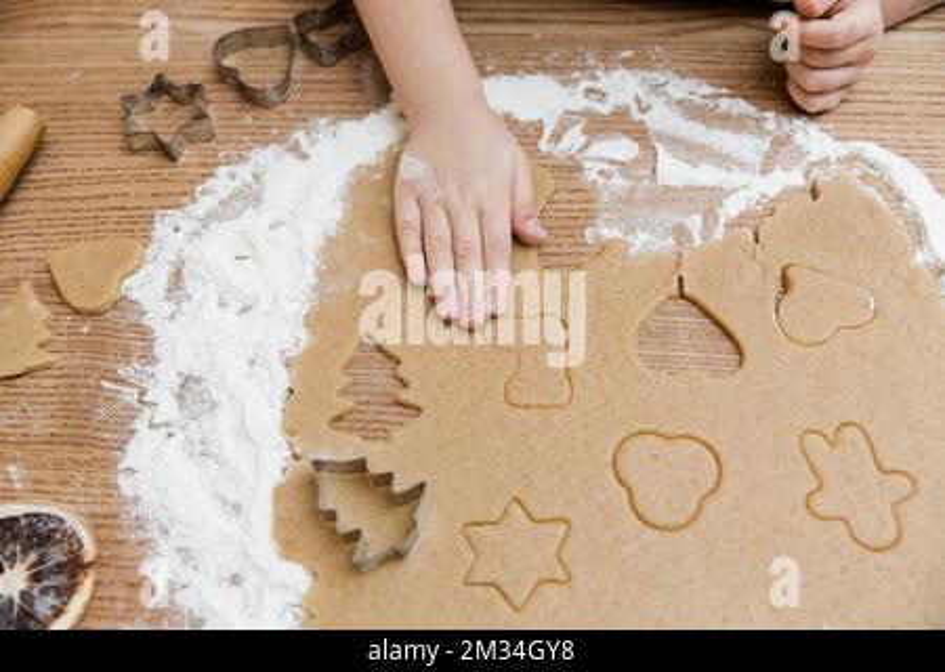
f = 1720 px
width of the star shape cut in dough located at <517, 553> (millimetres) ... 59
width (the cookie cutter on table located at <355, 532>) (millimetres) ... 55
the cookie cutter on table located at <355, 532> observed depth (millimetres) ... 943
